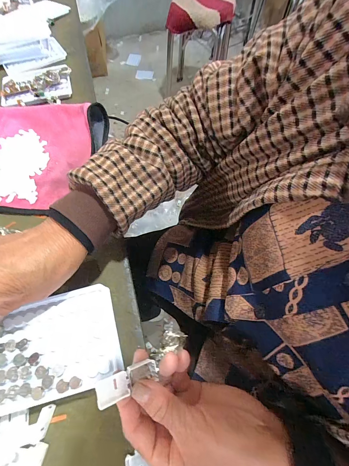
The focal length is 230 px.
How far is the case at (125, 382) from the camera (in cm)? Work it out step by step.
Endpoints: (96, 399), (158, 368)
True size ≈ 6.0 cm
Size in pixels = √((158 - 96)² + (399 - 368)²) = 69 px
Depth = focal length · true size / size in pixels = 230 · 6.0 / 69 = 20.0 cm
